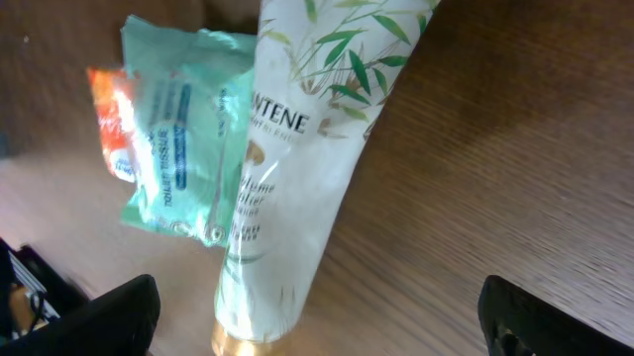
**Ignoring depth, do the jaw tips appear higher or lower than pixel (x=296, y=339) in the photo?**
The jaw tips are higher in the photo.

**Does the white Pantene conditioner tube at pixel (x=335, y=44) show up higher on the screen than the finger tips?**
Yes.

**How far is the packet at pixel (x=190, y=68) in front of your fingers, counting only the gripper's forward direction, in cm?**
Close to 7.8 centimeters.

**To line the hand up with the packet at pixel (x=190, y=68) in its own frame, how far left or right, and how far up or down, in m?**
The gripper should go 0.056 meters left and 0.056 meters up.

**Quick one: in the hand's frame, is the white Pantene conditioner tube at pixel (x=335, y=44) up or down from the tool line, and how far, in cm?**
You'd move 6.7 centimeters up.

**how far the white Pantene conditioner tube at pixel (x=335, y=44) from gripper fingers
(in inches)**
3.0 inches away.

